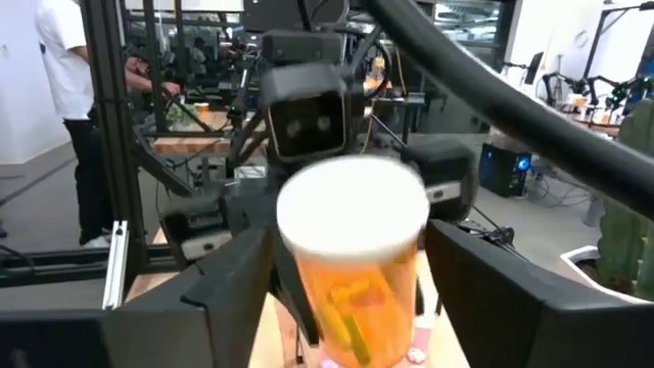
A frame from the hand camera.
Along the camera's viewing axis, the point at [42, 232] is 223.7 cm out.
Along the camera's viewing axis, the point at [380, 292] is 9.4 cm out.
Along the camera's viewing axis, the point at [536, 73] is 367.4 cm out.
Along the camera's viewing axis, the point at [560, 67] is 413.3 cm out.
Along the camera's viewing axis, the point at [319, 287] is 9.6 cm out.
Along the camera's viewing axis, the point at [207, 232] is 19.2 cm out.
